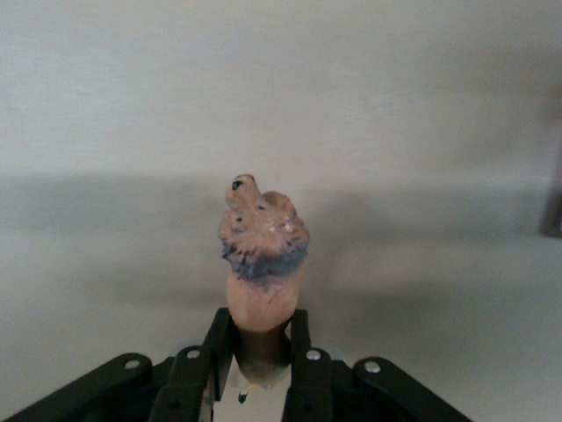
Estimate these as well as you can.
how far is the surface at [259, 108] from the lion statue at [261, 254] in real life
Give it in inches.
=> 3.8
Can you tell how far the lion statue at [261, 254] is from the camera? Give it in inches.
=> 4.5
which of the surface at [428, 375] and the surface at [259, 108] does the camera see from farther away
=> surface at [428, 375]
What depth would a depth sensor at the camera report for the surface at [290, 129]? Give it in inches.
=> 7.2
What's the camera's distance to the surface at [336, 150]? Give it in inches.
=> 7.3
How far does the surface at [184, 285] lie from the point of view of this shot? Give it in inches.
=> 7.8
